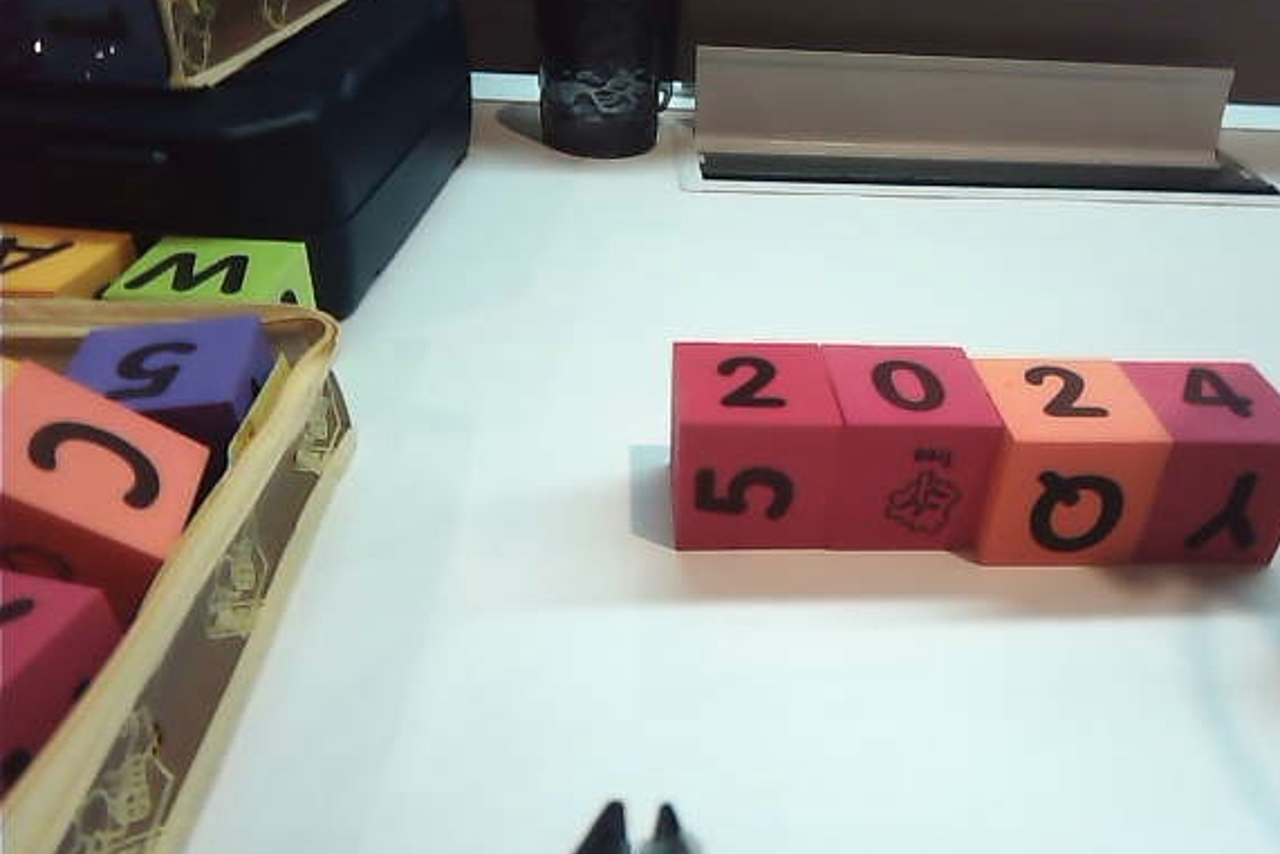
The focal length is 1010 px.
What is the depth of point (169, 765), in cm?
23.9
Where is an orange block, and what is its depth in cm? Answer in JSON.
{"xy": [1083, 449], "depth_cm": 31.2}
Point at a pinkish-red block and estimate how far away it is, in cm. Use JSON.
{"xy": [754, 409], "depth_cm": 31.3}
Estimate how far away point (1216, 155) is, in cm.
71.9
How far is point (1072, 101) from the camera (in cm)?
69.9
